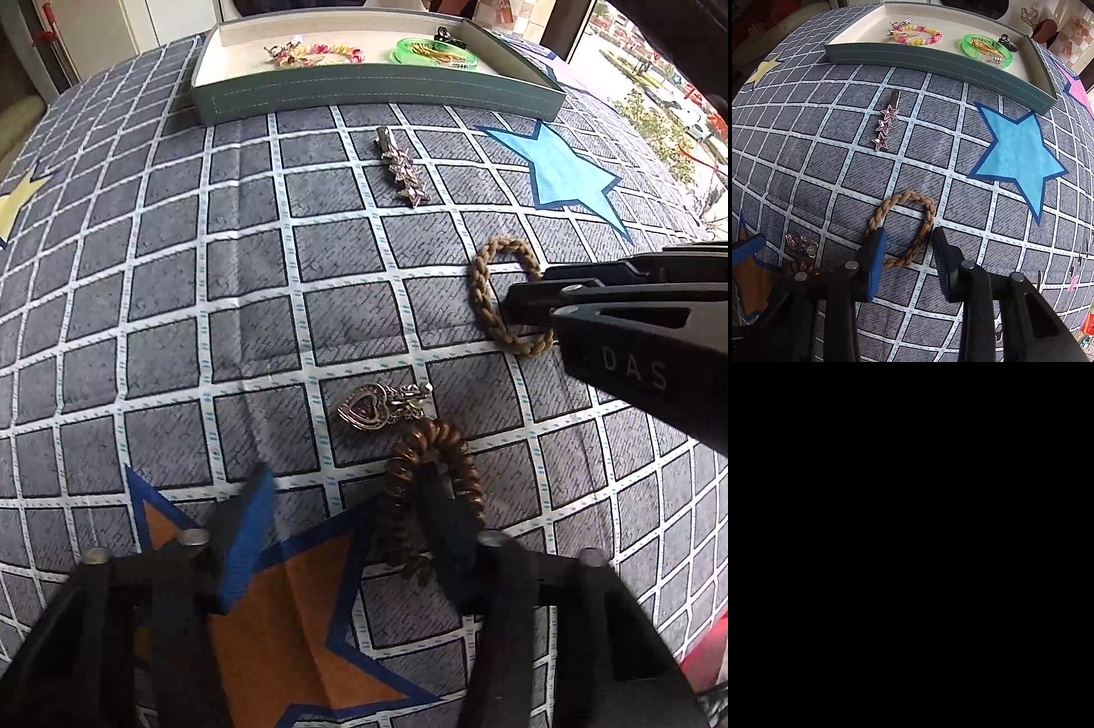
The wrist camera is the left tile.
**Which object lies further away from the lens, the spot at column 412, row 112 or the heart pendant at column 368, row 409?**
The spot at column 412, row 112.

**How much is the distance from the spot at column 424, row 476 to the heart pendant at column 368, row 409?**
3.3 cm.

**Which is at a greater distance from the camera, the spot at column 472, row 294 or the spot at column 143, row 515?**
The spot at column 472, row 294.

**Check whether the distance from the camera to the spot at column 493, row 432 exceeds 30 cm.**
No.

